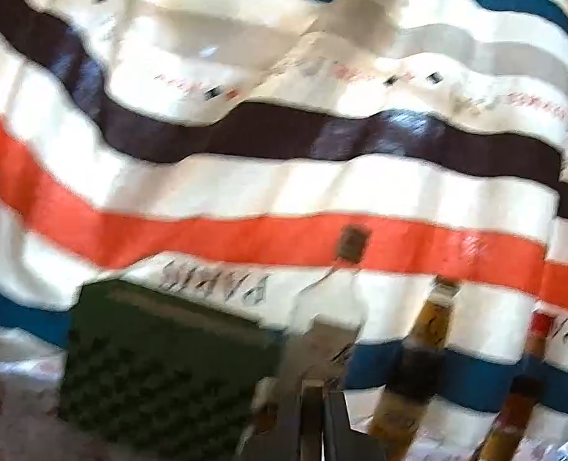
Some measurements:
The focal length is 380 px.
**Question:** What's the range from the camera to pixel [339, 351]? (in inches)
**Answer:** Close to 13.7 in.

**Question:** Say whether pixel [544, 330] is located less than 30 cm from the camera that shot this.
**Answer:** No

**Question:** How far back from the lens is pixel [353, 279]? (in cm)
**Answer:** 38.0 cm.

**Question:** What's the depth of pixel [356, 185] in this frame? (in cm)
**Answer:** 40.7 cm.

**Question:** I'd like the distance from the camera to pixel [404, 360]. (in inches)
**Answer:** 15.4 in from the camera.

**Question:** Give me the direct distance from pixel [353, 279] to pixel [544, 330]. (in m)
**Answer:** About 0.302 m, straight-line.

